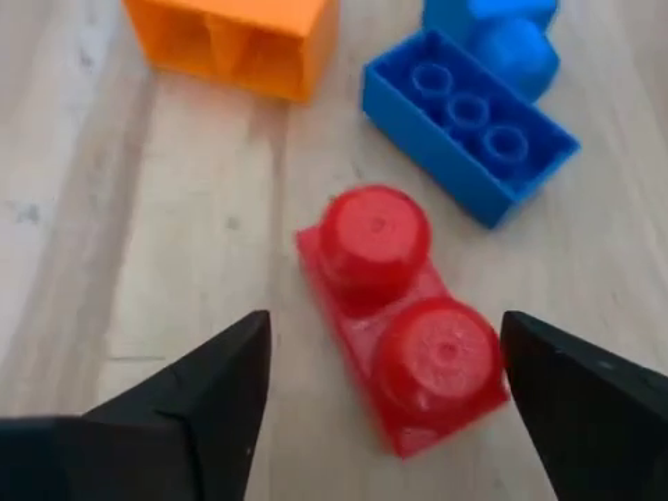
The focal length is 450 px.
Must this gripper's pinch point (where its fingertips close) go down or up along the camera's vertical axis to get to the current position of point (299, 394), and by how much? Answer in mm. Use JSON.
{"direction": "down", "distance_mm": 21}

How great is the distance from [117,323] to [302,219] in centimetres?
6.3

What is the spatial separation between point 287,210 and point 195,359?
7.6cm

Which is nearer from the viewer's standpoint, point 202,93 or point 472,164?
point 472,164

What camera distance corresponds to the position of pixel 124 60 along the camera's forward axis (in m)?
0.172

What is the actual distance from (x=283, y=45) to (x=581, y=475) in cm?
15.1

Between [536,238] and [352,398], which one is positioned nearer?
[352,398]

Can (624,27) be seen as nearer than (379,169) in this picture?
No

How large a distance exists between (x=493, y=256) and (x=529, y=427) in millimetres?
62

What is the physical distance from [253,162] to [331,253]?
0.065 metres

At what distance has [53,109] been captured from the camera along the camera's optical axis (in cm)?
16.2

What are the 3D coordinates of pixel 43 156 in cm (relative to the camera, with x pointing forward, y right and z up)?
(15.3, -9.8, 3.2)

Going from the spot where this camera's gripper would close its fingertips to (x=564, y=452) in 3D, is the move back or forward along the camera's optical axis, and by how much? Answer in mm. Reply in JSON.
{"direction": "back", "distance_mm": 29}

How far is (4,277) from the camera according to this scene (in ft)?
0.444

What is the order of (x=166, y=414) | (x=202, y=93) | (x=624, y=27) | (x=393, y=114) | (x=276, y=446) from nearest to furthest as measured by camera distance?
(x=166, y=414) < (x=276, y=446) < (x=393, y=114) < (x=202, y=93) < (x=624, y=27)

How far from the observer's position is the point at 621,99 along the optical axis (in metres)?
0.171

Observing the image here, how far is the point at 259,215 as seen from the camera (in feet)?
0.478

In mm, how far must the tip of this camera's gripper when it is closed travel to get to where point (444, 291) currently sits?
20

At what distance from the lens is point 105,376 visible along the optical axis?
0.124 meters

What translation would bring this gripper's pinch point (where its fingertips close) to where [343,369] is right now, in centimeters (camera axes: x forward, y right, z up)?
(1.8, -1.1, -1.5)

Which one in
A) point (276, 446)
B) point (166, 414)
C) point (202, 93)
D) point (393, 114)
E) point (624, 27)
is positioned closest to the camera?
point (166, 414)

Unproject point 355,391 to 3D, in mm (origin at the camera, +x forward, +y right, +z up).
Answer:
(124, 6, -39)

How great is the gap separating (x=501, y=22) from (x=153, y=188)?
12.6cm

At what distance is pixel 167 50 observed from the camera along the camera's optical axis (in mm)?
165

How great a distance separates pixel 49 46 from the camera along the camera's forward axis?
0.571 feet

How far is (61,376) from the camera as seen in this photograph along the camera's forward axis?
0.407ft

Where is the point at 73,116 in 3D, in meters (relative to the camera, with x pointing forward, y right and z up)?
(0.161, -0.092, 0.047)
